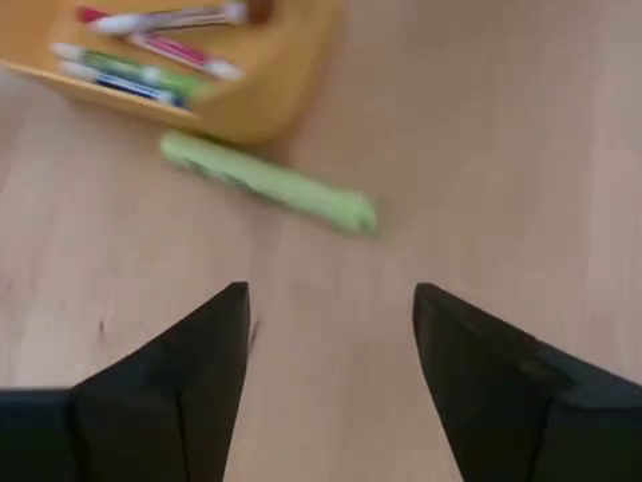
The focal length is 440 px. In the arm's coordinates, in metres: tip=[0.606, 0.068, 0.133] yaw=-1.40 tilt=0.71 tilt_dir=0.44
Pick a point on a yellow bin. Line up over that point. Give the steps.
Yellow bin: at (4, 31)
Spot straight below the gripper: (360, 348)
Offset right in the picture ≈ -0.193 m
Offset up in the picture ≈ 0.176 m
Picture right, in the arm's axes = (cos(yaw), sin(yaw)) = (cos(-1.40), sin(-1.40)) = (0.170, -0.985)
Picture up, in the arm's axes = (-sin(yaw), cos(yaw)) = (0.985, 0.170)
Move = offset right × picture right + offset up × picture up = -0.193 × (0.170, -0.985) + 0.176 × (0.985, 0.170) = (0.141, 0.220) m
New position = tip + move = (0.606, 0.068) + (0.141, 0.220) = (0.747, 0.288) m
Length of the move = √(0.141² + 0.220²) = 0.261 m
Lined up to begin with (within 0.02 m)? 0.261 ≥ 0.02, so no
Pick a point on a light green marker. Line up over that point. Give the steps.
Light green marker: at (337, 205)
Spot straight below the gripper: (360, 348)
Offset right in the picture ≈ -0.006 m
Offset up in the picture ≈ 0.065 m
Picture right, in the arm's axes = (cos(yaw), sin(yaw)) = (cos(-1.40), sin(-1.40)) = (0.170, -0.985)
Picture up, in the arm's axes = (-sin(yaw), cos(yaw)) = (0.985, 0.170)
Move = offset right × picture right + offset up × picture up = -0.006 × (0.170, -0.985) + 0.065 × (0.985, 0.170) = (0.063, 0.017) m
New position = tip + move = (0.606, 0.068) + (0.063, 0.017) = (0.669, 0.085) m
Length of the move = √(0.063² + 0.017²) = 0.065 m
Lined up to begin with (within 0.02 m)? 0.065 ≥ 0.02, so no
